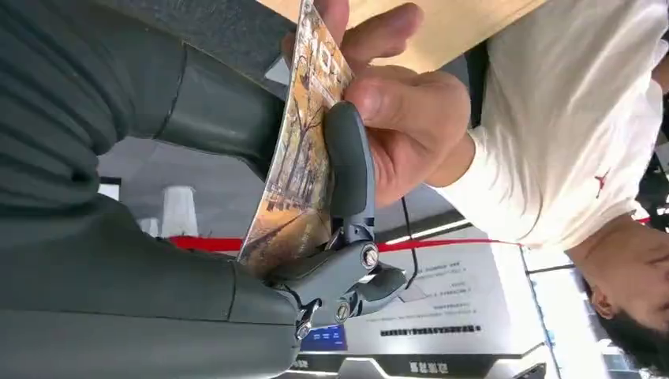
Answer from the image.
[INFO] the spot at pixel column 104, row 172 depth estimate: 1.89 m
